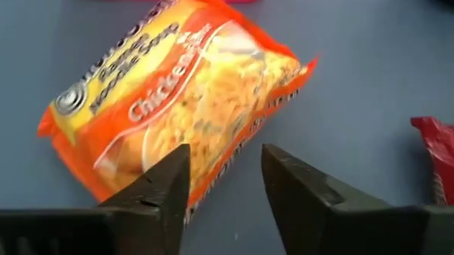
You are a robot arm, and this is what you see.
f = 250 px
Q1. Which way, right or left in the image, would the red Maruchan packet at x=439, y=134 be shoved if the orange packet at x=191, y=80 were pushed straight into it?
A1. right

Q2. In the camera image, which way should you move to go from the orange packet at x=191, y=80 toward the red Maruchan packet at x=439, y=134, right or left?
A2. right

